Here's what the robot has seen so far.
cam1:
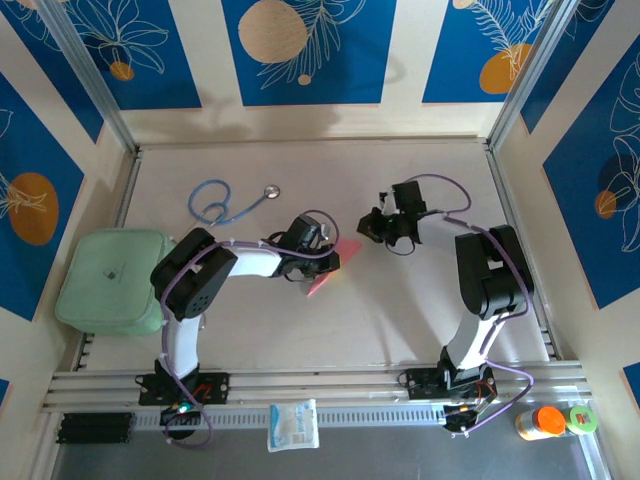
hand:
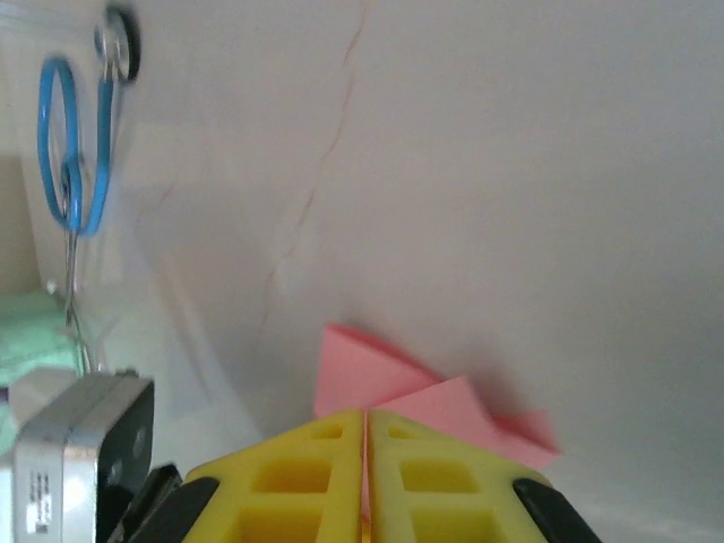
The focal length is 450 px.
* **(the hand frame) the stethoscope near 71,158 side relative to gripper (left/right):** Left.
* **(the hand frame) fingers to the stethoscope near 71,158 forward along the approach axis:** 0.310 metres.
